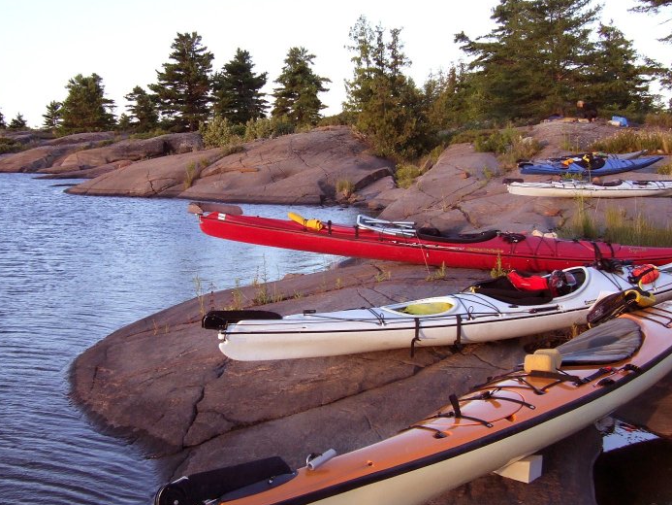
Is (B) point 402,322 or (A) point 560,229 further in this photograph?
(A) point 560,229

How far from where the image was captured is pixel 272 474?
3.31m

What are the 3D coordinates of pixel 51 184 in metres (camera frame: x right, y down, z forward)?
(-12.42, -2.99, 31.30)

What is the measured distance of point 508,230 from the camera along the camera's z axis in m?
11.5

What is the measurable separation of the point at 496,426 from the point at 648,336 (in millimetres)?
2226

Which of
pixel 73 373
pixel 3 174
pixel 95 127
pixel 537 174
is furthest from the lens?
pixel 95 127

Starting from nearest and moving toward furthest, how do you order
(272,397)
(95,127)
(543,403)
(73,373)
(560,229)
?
1. (543,403)
2. (272,397)
3. (73,373)
4. (560,229)
5. (95,127)

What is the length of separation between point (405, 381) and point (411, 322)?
49 cm

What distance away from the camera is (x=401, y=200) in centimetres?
1772

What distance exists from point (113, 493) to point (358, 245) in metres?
5.61

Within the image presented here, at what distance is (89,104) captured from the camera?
170 ft

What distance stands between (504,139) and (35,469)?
18.8 m

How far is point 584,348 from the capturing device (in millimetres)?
5492

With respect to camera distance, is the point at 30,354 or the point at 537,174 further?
the point at 537,174

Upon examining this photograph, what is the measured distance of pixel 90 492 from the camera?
473cm

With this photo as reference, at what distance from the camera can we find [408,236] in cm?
943

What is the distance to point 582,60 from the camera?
30139 mm

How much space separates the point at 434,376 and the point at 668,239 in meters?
6.04

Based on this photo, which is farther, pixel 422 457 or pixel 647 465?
pixel 647 465

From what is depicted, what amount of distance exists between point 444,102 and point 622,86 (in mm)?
6893

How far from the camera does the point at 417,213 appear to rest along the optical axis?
53.3ft

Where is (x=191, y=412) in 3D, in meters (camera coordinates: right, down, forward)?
(-1.14, 1.26, 5.64)

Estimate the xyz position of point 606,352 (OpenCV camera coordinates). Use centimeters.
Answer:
(193, 71, 528)
